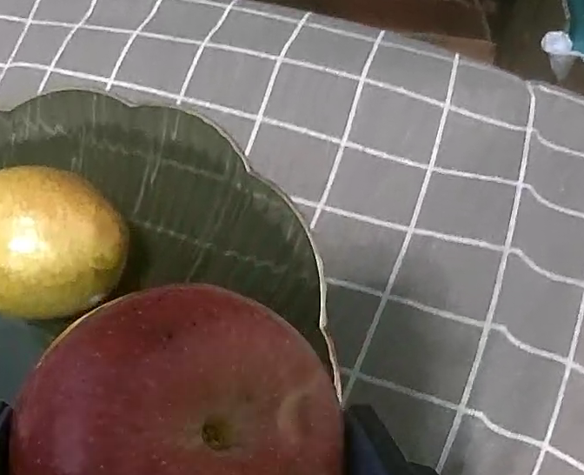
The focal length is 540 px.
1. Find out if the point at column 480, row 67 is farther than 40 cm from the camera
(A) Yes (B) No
(B)
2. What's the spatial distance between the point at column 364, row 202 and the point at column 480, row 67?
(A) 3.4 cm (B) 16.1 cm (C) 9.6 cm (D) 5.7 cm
(C)
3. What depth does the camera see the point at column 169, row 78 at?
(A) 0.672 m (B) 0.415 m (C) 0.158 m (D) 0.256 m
(D)
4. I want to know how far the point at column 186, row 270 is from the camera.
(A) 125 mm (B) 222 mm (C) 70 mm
(B)
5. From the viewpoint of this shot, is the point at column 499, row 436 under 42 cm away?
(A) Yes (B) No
(A)
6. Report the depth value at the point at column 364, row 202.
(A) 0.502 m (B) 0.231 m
(B)
